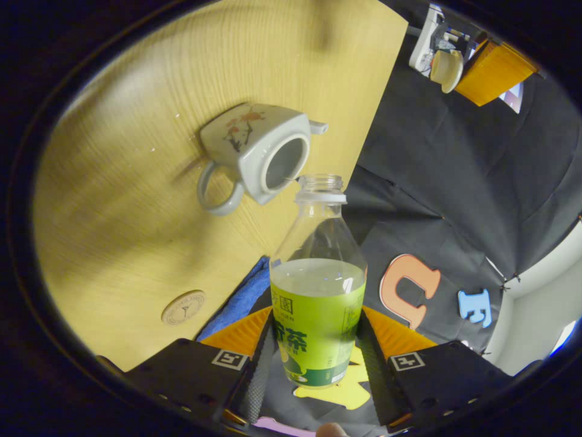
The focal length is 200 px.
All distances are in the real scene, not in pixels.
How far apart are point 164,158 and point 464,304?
1.179 meters

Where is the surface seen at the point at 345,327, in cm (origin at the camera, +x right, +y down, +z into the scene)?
(2.9, 7.1, 9.1)

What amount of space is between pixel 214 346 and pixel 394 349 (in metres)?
0.089

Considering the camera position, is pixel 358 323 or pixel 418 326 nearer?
pixel 358 323

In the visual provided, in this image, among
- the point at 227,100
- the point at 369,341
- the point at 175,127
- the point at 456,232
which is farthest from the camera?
the point at 456,232

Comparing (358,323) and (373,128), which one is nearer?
(358,323)

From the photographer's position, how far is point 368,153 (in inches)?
30.29

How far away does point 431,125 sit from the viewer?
2.068ft

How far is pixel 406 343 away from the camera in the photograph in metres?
0.064

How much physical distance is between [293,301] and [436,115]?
1.080 m

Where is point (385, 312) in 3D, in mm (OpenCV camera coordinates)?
(323, 382, 550)

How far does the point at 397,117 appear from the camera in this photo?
0.668 meters

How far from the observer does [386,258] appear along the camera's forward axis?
0.657 m

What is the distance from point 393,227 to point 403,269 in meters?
0.209

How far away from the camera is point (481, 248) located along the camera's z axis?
27.21 inches

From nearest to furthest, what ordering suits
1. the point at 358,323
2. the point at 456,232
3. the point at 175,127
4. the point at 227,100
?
the point at 358,323 < the point at 175,127 < the point at 227,100 < the point at 456,232

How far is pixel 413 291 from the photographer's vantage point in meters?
0.600

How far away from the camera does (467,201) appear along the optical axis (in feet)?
1.913

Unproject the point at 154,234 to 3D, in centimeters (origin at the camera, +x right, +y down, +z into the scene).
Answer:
(-15.7, 1.9, 18.1)

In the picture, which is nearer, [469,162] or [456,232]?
[469,162]

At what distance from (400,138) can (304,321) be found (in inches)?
33.10

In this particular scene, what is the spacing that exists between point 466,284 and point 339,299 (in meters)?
1.067

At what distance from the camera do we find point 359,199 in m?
0.779
